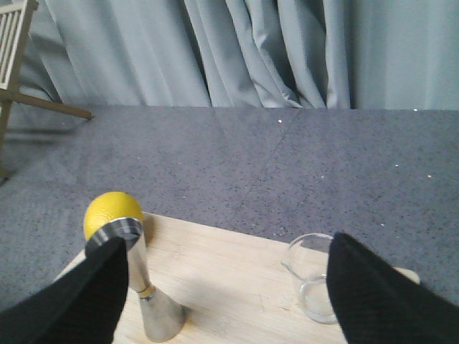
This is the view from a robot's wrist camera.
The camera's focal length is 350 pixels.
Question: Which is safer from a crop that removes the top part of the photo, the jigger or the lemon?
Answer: The jigger

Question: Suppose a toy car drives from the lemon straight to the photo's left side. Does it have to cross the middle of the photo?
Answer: No

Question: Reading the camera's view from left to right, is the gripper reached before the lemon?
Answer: No

